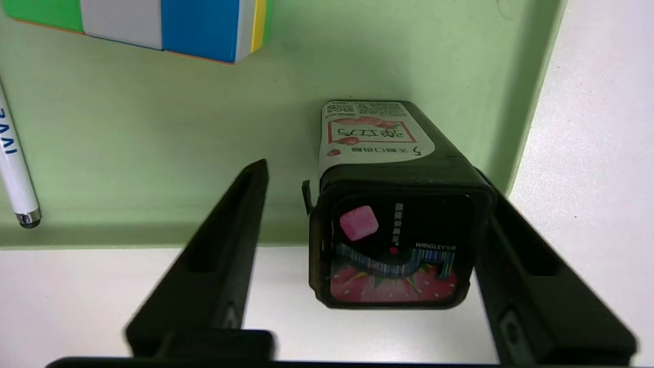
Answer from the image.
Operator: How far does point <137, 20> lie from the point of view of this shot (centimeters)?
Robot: approximately 8.0 centimeters
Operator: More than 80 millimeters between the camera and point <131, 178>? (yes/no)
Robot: yes
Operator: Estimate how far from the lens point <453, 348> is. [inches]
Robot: approximately 8.9 inches
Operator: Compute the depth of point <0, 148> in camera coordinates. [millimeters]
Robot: approximately 148 millimeters
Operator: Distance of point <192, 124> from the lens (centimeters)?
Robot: approximately 15.3 centimeters
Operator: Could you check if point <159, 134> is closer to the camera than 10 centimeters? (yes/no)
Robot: no
